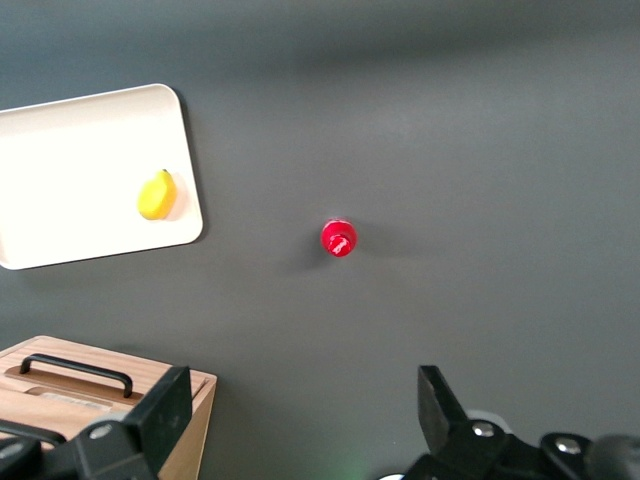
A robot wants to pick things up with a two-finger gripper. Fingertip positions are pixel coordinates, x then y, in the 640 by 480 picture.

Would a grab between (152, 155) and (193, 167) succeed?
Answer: No

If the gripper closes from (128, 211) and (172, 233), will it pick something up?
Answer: No

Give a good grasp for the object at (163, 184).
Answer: [[137, 187], [182, 206]]

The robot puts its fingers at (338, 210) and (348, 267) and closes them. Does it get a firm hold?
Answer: Yes

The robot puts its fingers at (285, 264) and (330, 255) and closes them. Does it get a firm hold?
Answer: No

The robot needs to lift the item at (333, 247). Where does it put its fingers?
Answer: [[316, 242], [361, 234]]

